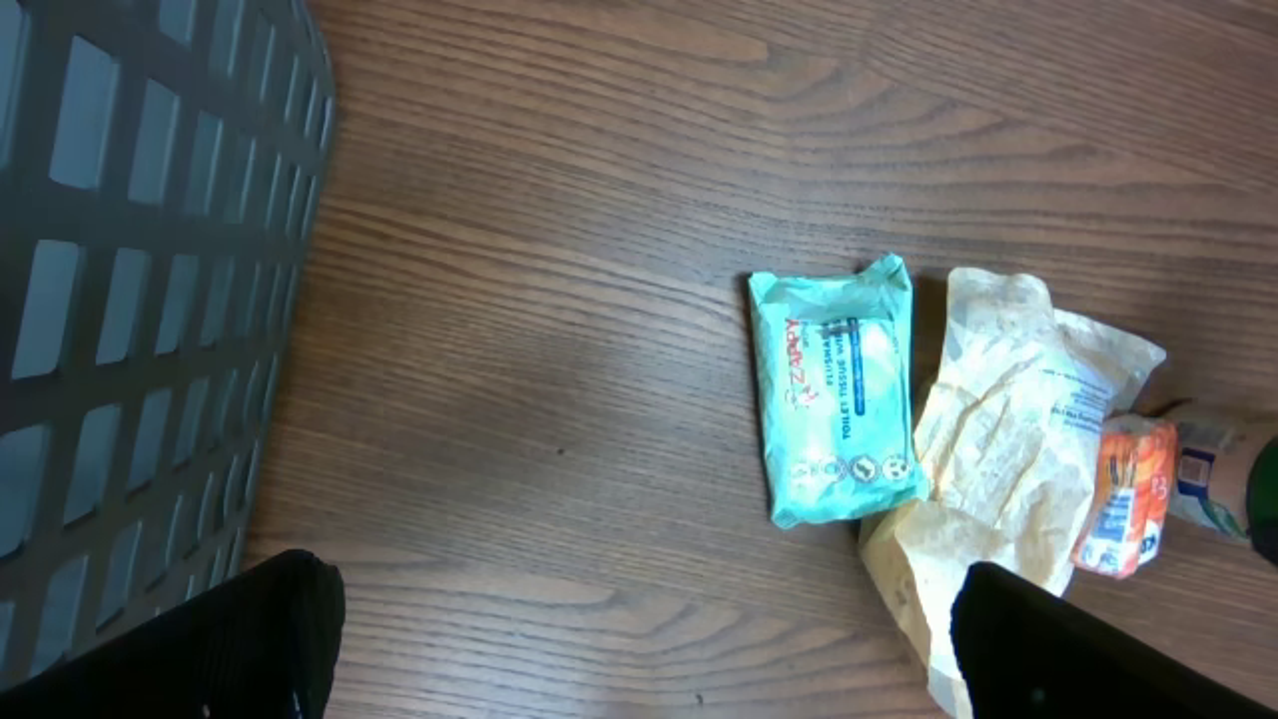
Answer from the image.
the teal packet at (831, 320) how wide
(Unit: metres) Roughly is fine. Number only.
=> 0.07
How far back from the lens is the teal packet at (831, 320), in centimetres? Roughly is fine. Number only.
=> 31
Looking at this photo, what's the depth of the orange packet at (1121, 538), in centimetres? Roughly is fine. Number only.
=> 31
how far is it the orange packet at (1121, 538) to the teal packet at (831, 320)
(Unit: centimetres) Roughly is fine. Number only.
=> 18
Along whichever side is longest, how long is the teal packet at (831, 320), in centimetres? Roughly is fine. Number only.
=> 12
